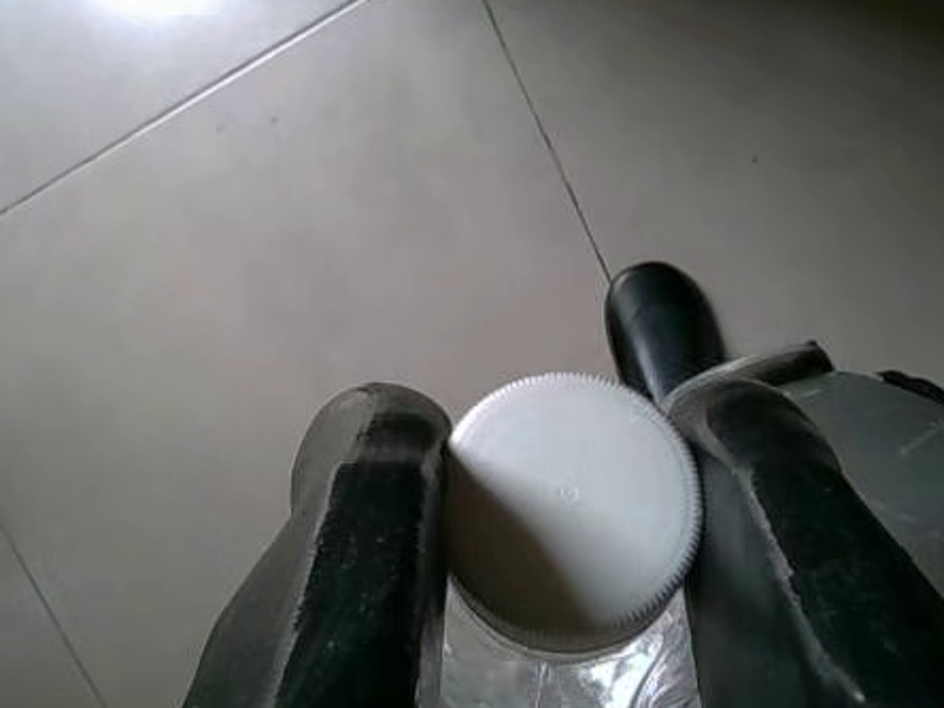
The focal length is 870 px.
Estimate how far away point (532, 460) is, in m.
0.09
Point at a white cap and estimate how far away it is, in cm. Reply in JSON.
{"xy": [570, 483], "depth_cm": 8.6}
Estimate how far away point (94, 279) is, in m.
0.68
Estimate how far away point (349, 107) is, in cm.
62.9
